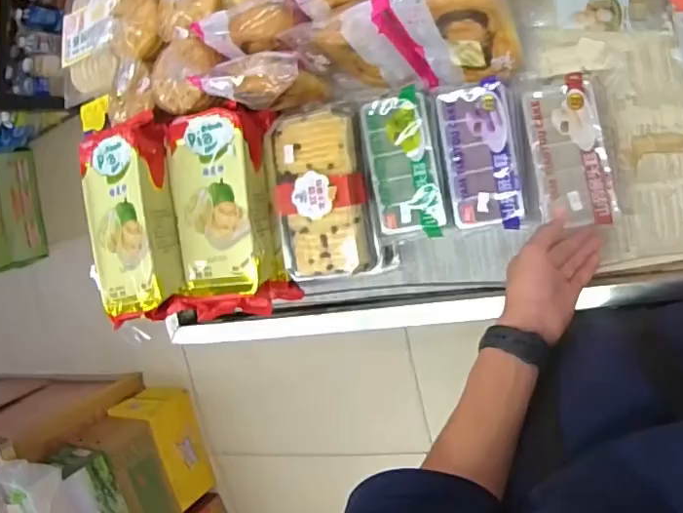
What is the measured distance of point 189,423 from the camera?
1918 millimetres

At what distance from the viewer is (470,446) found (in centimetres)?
45.7

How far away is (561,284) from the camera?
0.568 metres

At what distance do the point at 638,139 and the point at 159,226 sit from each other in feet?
1.874

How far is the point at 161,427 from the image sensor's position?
178.6cm

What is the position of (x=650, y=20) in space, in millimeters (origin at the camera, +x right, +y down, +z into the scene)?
(322, -268, 557)

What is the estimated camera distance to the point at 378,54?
626mm

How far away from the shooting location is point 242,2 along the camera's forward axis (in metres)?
0.631

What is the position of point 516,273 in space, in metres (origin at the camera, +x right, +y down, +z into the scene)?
(0.166, 0.016, 0.547)

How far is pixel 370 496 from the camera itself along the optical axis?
44.2cm

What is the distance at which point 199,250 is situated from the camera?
717mm

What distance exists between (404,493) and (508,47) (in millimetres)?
458

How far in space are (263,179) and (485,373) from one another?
371 millimetres

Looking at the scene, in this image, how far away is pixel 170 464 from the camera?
1777mm

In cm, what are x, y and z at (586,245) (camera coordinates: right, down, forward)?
(26.2, -1.3, 60.3)
